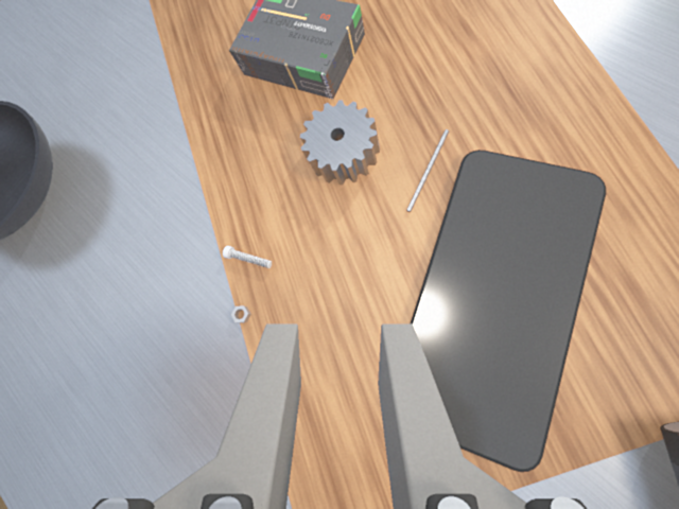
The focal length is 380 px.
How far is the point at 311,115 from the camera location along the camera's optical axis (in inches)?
10.39

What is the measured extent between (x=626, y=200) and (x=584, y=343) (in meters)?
0.082

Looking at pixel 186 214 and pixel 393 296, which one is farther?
pixel 186 214

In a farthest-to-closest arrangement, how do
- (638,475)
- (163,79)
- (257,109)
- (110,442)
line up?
(163,79) → (257,109) → (110,442) → (638,475)

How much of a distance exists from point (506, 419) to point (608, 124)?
175 millimetres

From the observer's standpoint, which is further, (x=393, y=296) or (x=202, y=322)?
(x=202, y=322)

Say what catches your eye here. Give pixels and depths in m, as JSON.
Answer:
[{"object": "box", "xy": [299, 44], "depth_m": 0.248}, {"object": "gear", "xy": [344, 151], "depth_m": 0.228}, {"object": "nut", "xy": [237, 312], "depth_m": 0.236}, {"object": "phone", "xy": [506, 299], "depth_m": 0.202}, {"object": "bolt", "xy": [245, 257], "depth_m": 0.241}]

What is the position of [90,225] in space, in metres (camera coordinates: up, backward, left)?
(0.021, -0.279, 0.180)

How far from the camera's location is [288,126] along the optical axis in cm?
26.5

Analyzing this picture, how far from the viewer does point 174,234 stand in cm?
26.3

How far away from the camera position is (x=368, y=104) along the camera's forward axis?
25.7cm

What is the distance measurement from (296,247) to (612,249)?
0.177 m

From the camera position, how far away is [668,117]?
0.217 m

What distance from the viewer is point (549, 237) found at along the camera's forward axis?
0.674 feet

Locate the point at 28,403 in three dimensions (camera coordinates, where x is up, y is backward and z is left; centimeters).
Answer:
(-9.8, -25.4, 20.5)

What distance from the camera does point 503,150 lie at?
0.231m

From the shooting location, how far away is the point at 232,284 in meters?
0.244

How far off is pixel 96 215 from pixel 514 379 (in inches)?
11.54
